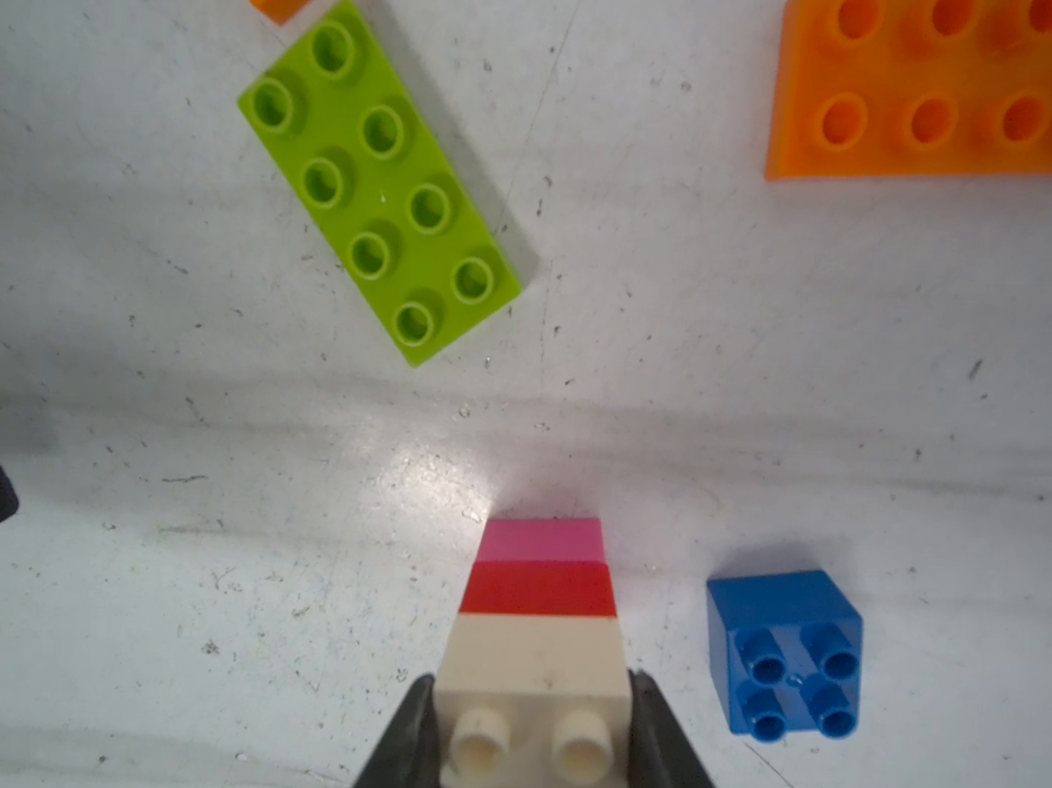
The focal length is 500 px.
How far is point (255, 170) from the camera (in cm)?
11.7
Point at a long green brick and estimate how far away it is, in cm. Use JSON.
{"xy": [380, 185], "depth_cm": 10.7}
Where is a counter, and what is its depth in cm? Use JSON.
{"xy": [150, 630], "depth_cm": 15.5}
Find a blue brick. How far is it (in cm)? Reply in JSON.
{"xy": [785, 652], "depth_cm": 12.0}
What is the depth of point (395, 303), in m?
0.11
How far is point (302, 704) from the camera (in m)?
0.16
